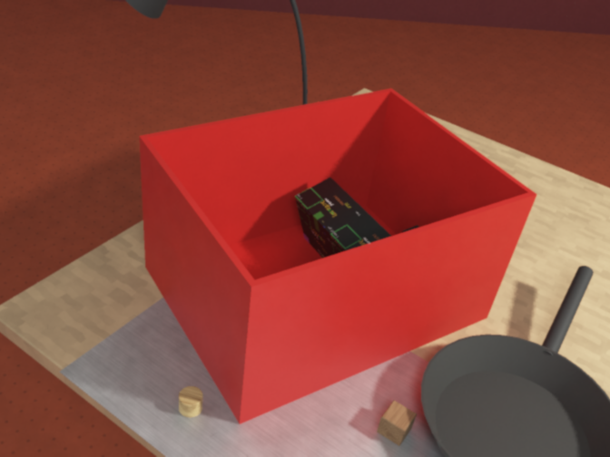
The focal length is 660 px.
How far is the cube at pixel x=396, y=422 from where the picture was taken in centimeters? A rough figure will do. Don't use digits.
seventy-six centimetres

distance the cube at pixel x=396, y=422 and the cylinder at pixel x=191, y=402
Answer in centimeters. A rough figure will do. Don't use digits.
twenty-four centimetres

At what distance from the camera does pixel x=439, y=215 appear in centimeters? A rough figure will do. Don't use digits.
ninety-eight centimetres

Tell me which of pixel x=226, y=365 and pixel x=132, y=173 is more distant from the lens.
pixel x=132, y=173

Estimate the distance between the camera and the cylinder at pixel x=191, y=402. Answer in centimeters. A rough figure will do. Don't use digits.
seventy-six centimetres

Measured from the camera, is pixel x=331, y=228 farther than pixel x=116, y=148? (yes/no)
no

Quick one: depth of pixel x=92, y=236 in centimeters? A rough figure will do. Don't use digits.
two hundred two centimetres

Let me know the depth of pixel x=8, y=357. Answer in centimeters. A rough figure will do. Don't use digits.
one hundred sixty-three centimetres

